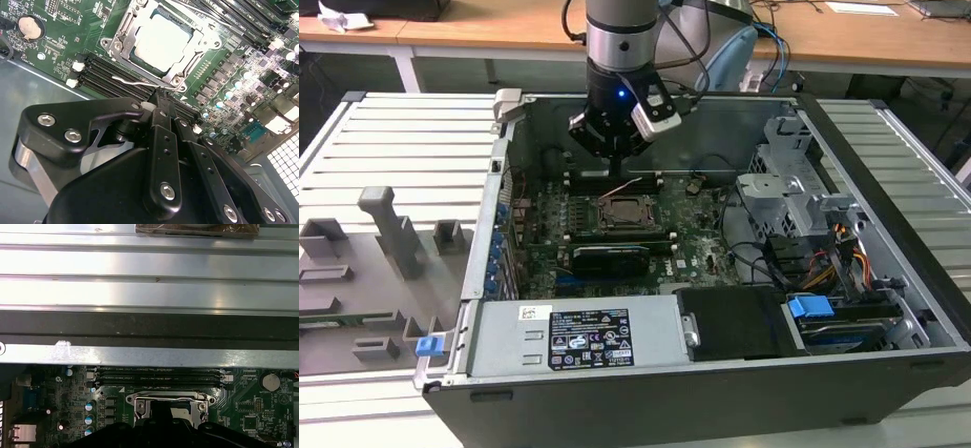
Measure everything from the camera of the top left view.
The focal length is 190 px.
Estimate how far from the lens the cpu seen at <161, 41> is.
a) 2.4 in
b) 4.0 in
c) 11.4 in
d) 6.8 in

d)

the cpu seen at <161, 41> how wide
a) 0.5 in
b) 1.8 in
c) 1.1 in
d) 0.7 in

b)

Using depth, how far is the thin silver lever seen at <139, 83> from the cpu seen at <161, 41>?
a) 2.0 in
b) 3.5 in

a)

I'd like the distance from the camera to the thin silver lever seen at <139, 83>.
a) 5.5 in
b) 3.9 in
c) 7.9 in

c)

